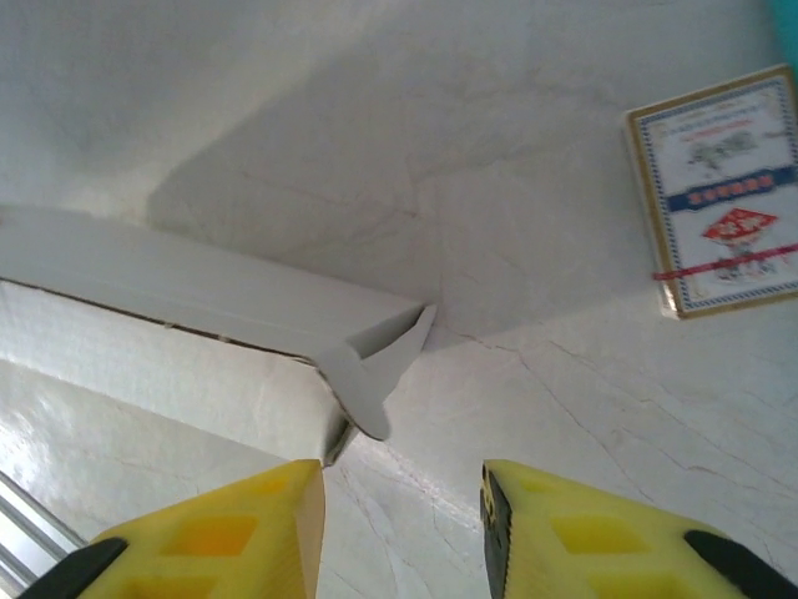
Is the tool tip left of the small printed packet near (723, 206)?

yes

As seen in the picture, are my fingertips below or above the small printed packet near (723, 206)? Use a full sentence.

The fingertips appear below the small printed packet near (723, 206) in the picture.

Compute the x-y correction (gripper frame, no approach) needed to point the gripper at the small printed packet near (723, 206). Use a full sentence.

Move the gripper 12.8 centimeters to the right and 2.1 centimeters up.

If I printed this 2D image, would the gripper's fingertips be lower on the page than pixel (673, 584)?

No.

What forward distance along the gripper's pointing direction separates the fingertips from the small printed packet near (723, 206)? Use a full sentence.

In the gripper's forward direction, the gap from the tips to the small printed packet near (723, 206) measures 12.1 centimeters.

